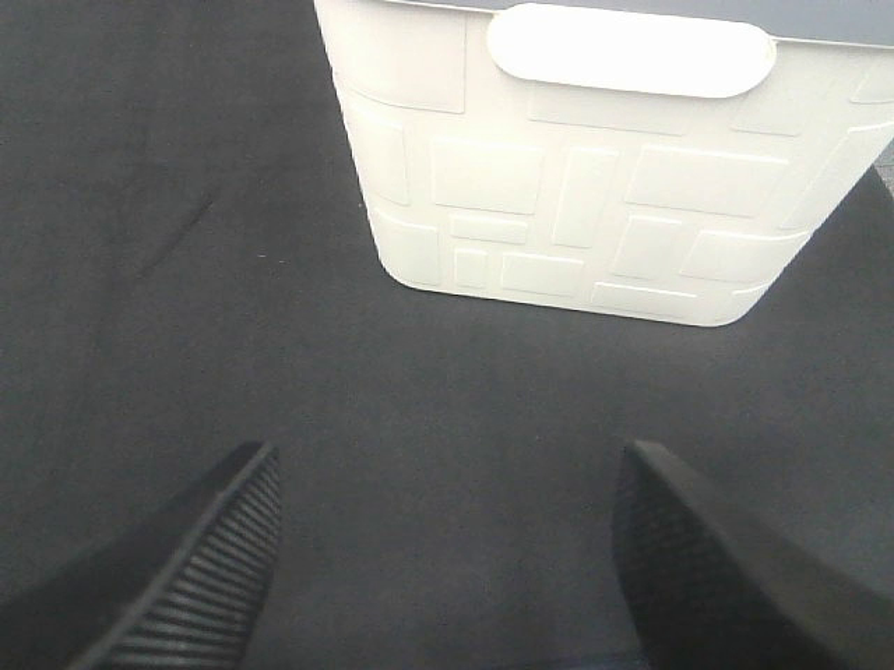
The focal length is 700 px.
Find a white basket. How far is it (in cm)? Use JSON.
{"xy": [601, 183], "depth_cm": 28.9}
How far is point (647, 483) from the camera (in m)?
0.103
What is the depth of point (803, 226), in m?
0.299
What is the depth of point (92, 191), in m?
0.438
